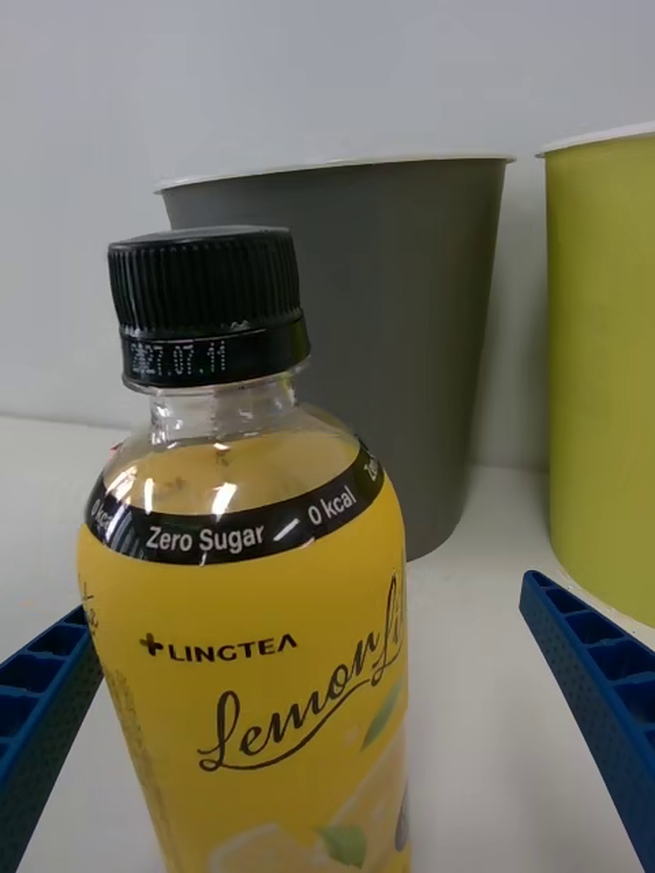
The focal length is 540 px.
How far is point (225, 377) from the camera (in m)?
0.08
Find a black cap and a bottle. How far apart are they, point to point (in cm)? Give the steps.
Black cap: pixel (201, 304), depth: about 7.8 cm
Bottle: pixel (244, 589), depth: about 7.7 cm
Gap in the image plane: about 4.1 cm
Depth gap = 7.8 - 7.7 = 0.1 cm
Distance = sqrt(gap in the image plane^2 + depth gap^2) = sqrt(4.1^2 + 0.1^2) = 4.1 cm
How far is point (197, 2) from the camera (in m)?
0.40
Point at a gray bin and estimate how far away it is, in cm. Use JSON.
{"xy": [395, 287], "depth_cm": 25.8}
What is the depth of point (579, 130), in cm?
34.5
